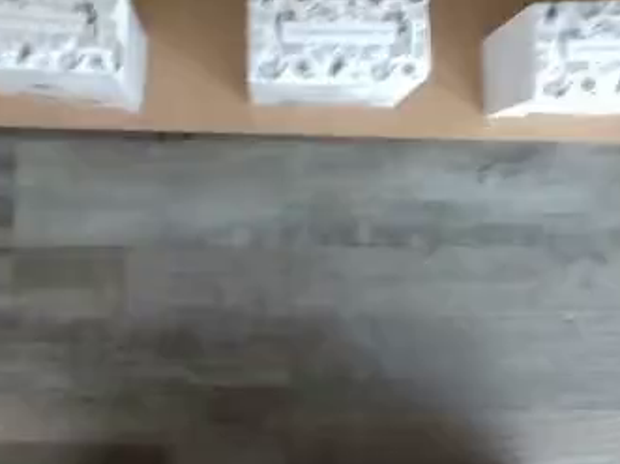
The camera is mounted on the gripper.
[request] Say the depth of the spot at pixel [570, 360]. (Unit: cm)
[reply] Roughly 102.0 centimeters.
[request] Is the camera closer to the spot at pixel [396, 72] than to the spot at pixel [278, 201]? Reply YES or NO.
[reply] YES
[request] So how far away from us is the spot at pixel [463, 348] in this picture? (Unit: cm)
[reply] It's about 101.5 centimeters away.
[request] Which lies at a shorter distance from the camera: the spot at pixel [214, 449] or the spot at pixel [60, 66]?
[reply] Should be the spot at pixel [60, 66].
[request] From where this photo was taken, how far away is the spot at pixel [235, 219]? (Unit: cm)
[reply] The spot at pixel [235, 219] sits about 100.3 centimeters away.
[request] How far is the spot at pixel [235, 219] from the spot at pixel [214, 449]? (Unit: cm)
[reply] Just about 20.5 centimeters.
